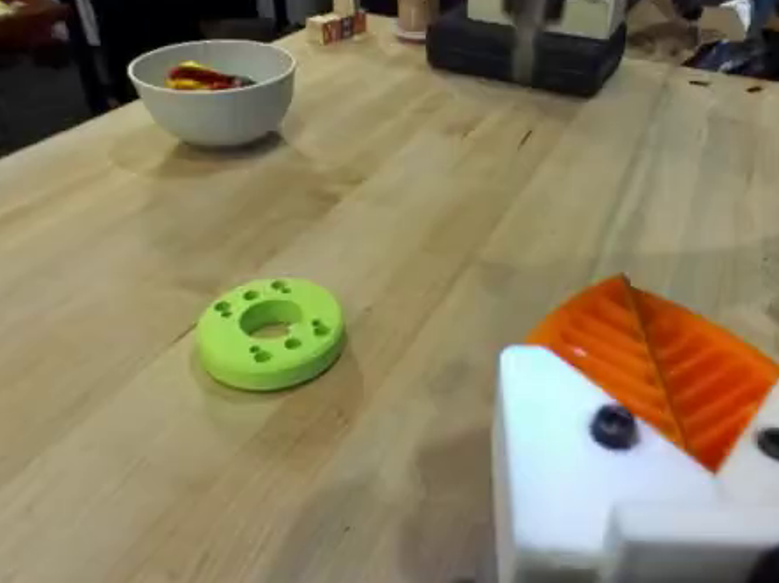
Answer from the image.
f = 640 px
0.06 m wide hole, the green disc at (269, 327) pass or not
no
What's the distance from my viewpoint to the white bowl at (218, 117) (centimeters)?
57.7 cm
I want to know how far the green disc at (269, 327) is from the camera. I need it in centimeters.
41.7 cm
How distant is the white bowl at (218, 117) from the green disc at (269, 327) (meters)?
0.255 m
